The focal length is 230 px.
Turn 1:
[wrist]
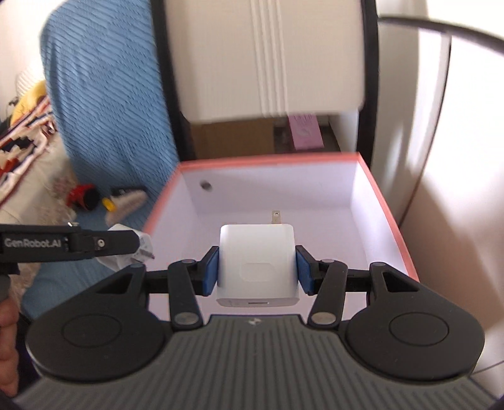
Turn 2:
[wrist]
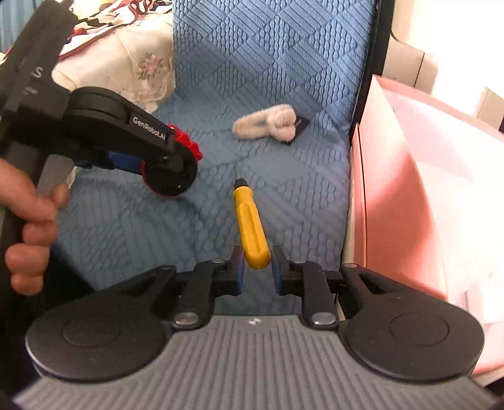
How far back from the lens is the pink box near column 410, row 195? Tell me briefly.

12.6 cm.

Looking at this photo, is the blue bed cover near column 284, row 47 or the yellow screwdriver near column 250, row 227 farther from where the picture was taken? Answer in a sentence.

The blue bed cover lies farther out.

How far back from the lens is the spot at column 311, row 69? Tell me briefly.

33.4 cm.

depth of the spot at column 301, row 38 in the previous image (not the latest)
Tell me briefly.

About 27.5 cm from the camera.

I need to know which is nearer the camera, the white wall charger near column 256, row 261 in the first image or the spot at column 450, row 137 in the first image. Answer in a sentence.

The white wall charger near column 256, row 261 in the first image is closest.

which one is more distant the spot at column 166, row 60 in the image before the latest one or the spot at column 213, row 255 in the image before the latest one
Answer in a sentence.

The spot at column 166, row 60 in the image before the latest one sits farther back.

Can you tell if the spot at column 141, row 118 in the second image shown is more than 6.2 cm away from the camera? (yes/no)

yes

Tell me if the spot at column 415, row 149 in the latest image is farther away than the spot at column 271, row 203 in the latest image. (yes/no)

yes

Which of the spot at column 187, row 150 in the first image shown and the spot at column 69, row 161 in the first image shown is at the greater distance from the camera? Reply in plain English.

Farther: the spot at column 69, row 161 in the first image shown

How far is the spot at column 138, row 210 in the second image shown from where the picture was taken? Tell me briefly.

Roughly 23.1 cm.

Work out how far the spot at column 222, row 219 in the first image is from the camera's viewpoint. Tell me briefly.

Close to 42.8 cm.

